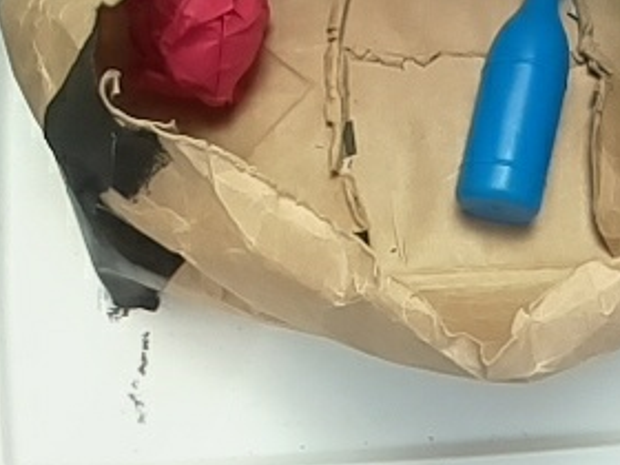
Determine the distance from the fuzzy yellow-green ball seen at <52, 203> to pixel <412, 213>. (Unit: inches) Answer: no fuzzy yellow-green ball in view
Is the camera closer to pixel <193, 359> than to the crumpled brown paper basin seen at <426, 328>? (yes/no) Answer: no
Checking: how far is pixel <127, 435> from pixel <592, 102>? (Unit: inches) Answer: 9.1
Give a pixel on the solid bright blue plastic bottle, and its distance along the optical axis in inches. Answer: <519, 114>, 10.8 inches
Distance from camera to pixel <406, 52>: does it exceed 20 inches? (yes/no) Answer: no
